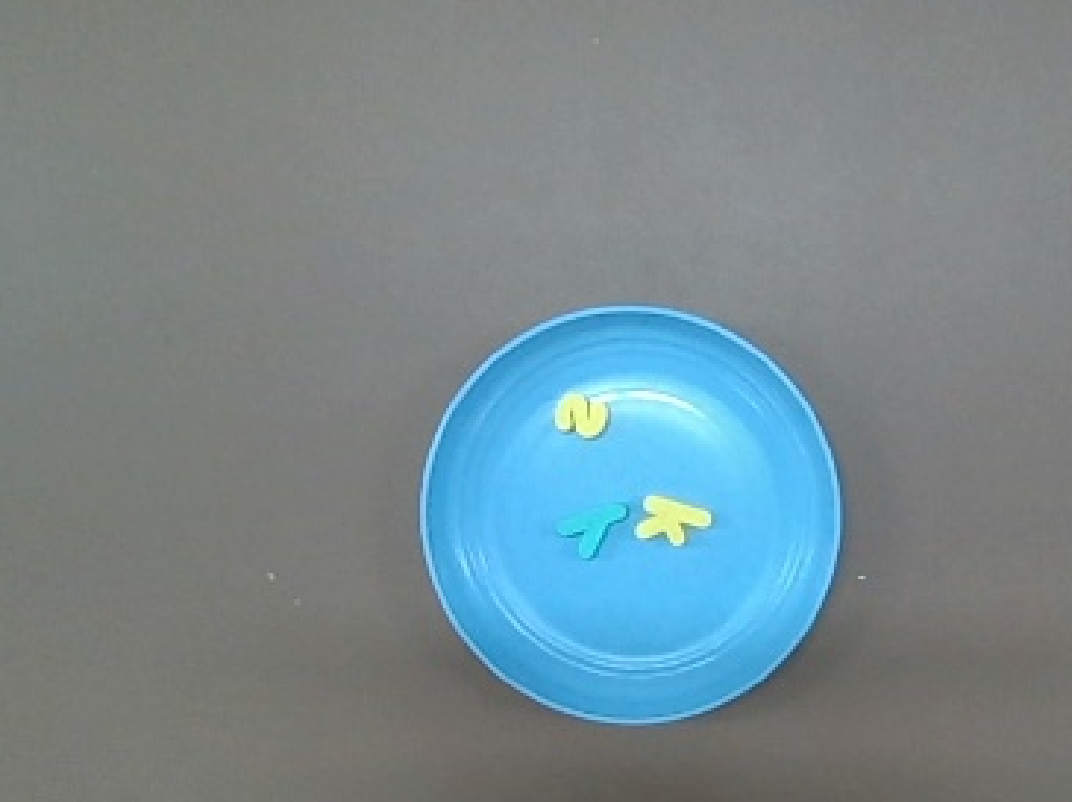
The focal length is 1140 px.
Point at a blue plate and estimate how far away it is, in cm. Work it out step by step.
Pixel: (629, 503)
Edge pixels: (421, 514), (838, 514)
Apparent size = 838 − 421 = 417 px
Actual size ≈ 19.7 cm
Depth = focal length × actual size / apparent size = 1140 × 19.7 / 417 = 53.9 cm
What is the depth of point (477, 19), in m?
0.531
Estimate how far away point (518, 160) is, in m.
0.539
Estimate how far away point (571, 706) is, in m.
0.550
